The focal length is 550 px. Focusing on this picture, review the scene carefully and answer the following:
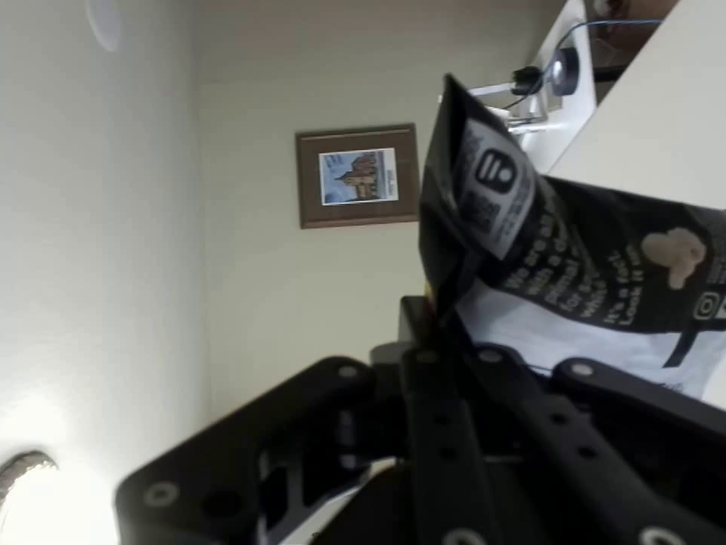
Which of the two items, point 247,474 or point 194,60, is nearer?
point 247,474

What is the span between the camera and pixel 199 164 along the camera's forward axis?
2.543m

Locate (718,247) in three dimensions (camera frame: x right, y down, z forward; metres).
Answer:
(0.094, -0.007, 0.154)

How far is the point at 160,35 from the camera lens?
2123 mm

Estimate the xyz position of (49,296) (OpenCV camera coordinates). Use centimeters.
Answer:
(-75.3, 5.7, 128.3)

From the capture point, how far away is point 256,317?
2526 millimetres

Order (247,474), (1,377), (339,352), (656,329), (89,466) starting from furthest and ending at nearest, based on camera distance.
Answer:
(339,352), (89,466), (1,377), (656,329), (247,474)

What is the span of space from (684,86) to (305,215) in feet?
7.471

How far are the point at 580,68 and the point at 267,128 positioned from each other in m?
1.379

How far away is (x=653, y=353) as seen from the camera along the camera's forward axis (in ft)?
0.503

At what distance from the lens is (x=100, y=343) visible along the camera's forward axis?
4.998ft

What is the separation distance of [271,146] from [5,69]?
4.872ft

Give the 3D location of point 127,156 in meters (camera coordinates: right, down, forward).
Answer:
(-0.767, -0.378, 1.758)

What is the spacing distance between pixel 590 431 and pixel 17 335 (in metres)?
1.328

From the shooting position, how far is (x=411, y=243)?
100.74 inches

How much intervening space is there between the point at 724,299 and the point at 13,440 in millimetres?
1335

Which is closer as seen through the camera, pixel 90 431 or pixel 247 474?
pixel 247 474

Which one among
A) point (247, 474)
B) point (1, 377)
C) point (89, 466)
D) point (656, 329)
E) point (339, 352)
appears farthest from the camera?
point (339, 352)

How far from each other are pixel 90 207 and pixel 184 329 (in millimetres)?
811

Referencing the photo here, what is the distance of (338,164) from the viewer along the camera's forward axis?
2.596 m

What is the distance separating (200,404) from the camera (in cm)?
234.4

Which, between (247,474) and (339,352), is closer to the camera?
(247,474)

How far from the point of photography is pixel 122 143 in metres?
1.737
